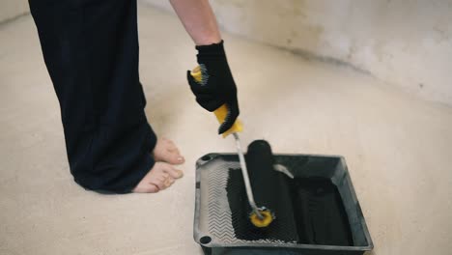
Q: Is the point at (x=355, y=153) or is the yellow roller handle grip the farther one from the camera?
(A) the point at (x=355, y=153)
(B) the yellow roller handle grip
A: A
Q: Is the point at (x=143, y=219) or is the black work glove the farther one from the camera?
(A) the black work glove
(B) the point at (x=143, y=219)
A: B
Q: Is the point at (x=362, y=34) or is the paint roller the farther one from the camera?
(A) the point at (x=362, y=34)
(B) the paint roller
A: A
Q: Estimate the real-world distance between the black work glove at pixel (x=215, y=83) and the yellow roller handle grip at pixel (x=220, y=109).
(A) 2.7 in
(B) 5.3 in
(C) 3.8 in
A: A
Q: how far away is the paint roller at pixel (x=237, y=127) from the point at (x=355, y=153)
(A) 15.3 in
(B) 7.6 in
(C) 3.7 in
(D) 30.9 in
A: A
